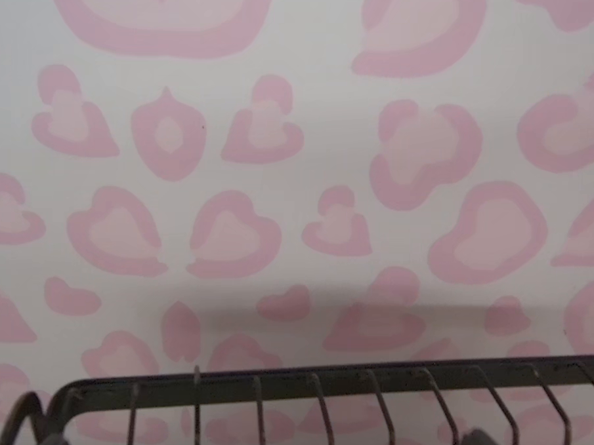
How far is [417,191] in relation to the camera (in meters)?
0.27

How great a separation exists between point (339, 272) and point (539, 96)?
5.75 inches

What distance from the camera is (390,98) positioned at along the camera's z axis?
23.5cm

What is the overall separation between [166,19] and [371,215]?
6.07 inches

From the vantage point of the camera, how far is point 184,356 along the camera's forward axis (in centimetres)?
32.3

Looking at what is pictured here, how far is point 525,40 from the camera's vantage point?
8.87 inches

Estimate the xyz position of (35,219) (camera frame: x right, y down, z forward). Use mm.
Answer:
(-159, -2, 254)

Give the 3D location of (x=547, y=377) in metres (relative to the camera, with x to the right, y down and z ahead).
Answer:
(0.108, 0.063, 0.205)

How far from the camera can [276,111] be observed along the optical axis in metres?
0.23

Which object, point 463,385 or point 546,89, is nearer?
point 463,385

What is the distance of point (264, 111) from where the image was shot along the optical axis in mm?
233

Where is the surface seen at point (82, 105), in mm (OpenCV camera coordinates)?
(-114, -58, 222)

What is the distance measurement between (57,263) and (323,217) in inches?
6.78

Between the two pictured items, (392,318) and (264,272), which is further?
(392,318)

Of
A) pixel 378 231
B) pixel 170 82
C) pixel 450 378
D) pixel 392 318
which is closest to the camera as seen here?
pixel 450 378

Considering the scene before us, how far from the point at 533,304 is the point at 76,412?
0.29 m

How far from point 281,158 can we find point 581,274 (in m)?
0.21

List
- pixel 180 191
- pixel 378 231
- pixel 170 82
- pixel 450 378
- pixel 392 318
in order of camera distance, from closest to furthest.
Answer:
pixel 450 378, pixel 170 82, pixel 180 191, pixel 378 231, pixel 392 318

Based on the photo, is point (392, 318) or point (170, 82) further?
point (392, 318)

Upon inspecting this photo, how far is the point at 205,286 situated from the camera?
290 millimetres

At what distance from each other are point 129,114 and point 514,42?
199 millimetres

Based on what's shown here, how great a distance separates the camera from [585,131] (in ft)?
0.83

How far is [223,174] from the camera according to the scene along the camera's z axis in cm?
24.9
